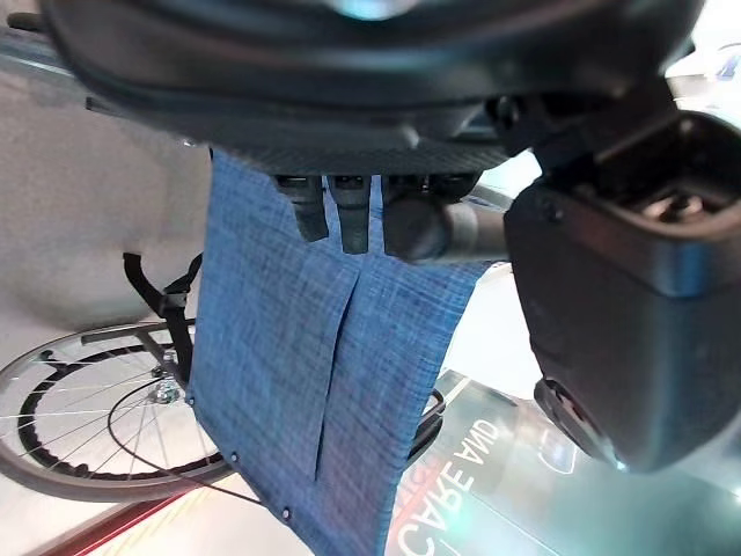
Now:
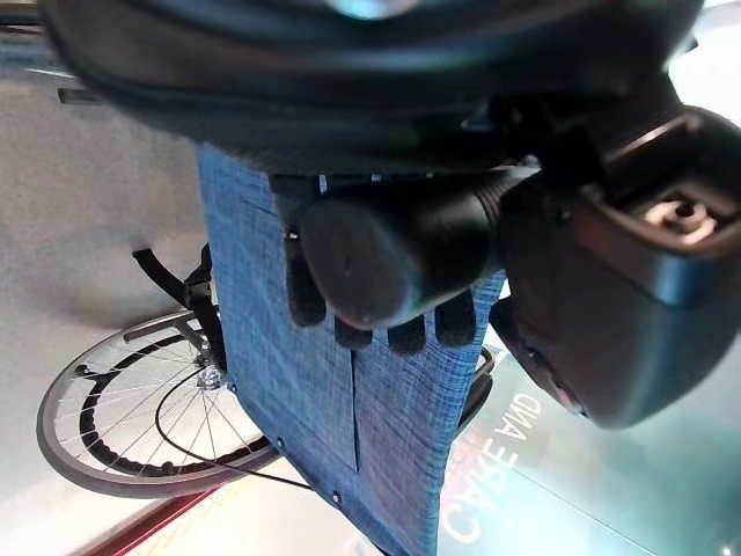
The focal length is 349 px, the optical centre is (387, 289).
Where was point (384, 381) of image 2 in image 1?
[361, 382]
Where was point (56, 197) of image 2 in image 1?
[59, 197]
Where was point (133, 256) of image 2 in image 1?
[123, 259]
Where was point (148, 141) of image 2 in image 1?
[154, 155]
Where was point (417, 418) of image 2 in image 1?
[388, 412]
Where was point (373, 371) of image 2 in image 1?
[352, 372]
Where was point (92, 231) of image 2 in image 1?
[88, 232]
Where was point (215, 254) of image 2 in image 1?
[209, 264]
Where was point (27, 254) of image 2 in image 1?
[23, 248]
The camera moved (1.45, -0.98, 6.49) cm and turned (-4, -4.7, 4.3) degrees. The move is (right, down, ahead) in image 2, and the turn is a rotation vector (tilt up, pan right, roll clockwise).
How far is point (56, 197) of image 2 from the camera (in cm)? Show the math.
Match in image 1: (59, 197)
Lens distortion: small
Without the rotation = (59, 197) rotated by (4, 4.7, -4.3) degrees = (98, 201)
Parallax in x = 98 − 56 = 42 px
Pixels from centre = 98 − 387 = -289 px
Depth = (focal length × move right − pixels from centre × move ahead) ÷ parallax = (349 × 1.45 − (-289) × 6.49) ÷ 42 = (506.05 − (-1875.61)) ÷ 42 = 2381.66 ÷ 42 = 56.7 cm
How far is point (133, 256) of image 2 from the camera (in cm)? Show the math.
Match in image 1: (123, 259)
Lens distortion: small
Without the rotation = (123, 259) rotated by (4, 4.7, -4.3) degrees = (162, 255)
Parallax in x = 162 − 133 = 29 px
Pixels from centre = 162 − 387 = -225 px
Depth = (focal length × move right − pixels from centre × move ahead) ÷ parallax = (349 × 1.45 − (-225) × 6.49) ÷ 29 = (506.05 − (-1460.25)) ÷ 29 = 1966.3 ÷ 29 = 67.8 cm
